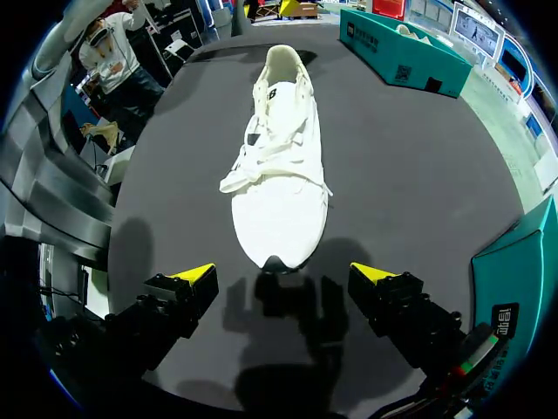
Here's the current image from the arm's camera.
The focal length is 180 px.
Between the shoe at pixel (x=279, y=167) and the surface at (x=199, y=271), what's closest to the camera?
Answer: The surface at (x=199, y=271)
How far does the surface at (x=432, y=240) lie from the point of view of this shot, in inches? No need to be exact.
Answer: About 7 inches
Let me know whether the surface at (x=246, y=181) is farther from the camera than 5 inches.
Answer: Yes
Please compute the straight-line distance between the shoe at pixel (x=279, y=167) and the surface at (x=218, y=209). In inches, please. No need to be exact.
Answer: About 5 inches
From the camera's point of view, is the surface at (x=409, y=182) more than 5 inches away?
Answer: Yes
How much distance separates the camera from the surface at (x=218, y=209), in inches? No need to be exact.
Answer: About 9 inches
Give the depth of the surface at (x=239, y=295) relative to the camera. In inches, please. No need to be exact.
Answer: About 7 inches
